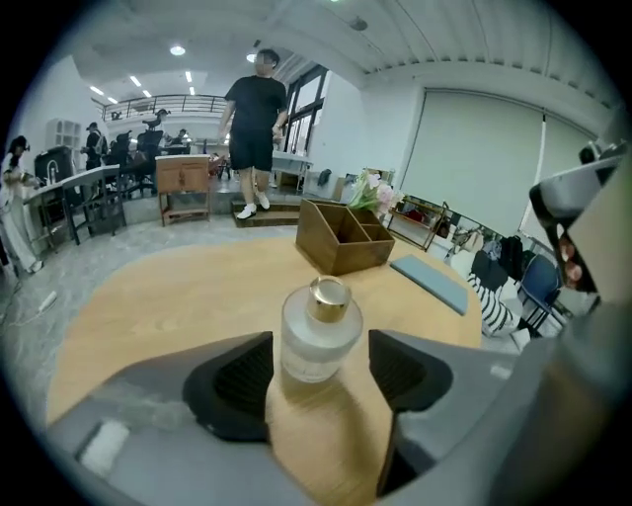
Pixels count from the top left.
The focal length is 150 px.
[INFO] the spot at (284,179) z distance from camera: 3.26 meters
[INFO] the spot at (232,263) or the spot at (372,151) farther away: the spot at (372,151)
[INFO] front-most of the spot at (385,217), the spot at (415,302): the spot at (415,302)
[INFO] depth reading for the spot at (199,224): 1.36 meters
